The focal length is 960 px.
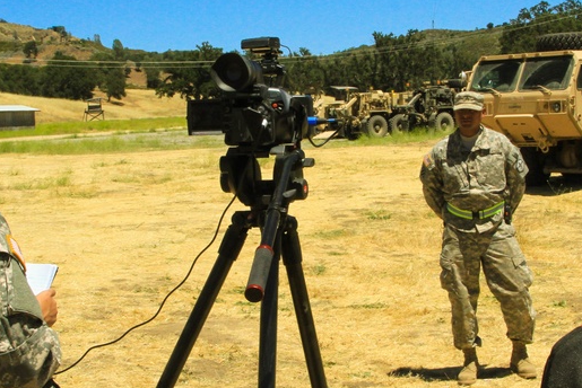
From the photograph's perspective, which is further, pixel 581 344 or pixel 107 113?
pixel 107 113

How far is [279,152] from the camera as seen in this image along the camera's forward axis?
2703 mm

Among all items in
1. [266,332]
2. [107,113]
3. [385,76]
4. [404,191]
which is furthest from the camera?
[107,113]

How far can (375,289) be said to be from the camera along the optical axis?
8.90 metres

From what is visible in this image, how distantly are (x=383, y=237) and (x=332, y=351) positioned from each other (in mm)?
4774

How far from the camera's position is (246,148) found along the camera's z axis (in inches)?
106

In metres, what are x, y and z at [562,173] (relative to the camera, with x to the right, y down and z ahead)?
(4.33, -0.33, 15.31)

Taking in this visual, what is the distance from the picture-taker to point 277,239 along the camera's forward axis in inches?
107

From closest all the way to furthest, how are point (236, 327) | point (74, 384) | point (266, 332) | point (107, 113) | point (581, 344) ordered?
point (581, 344) < point (266, 332) < point (74, 384) < point (236, 327) < point (107, 113)

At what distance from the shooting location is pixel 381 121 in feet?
94.1

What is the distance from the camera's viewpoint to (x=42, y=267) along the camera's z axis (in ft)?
8.32

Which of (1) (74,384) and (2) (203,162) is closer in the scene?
(1) (74,384)

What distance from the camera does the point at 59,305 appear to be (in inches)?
338

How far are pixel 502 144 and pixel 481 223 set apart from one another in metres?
0.52

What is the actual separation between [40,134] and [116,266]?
38321mm

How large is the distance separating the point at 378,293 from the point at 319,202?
657cm

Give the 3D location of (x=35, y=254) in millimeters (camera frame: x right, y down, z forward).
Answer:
(-2966, 703, 11224)

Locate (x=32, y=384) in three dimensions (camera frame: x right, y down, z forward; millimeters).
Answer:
(-581, 428, 2169)

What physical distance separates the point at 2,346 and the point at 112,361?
4.72 m

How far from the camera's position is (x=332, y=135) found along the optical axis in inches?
128

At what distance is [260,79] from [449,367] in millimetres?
4094

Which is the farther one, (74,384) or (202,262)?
(202,262)

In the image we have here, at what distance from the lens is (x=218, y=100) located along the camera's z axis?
2710 millimetres
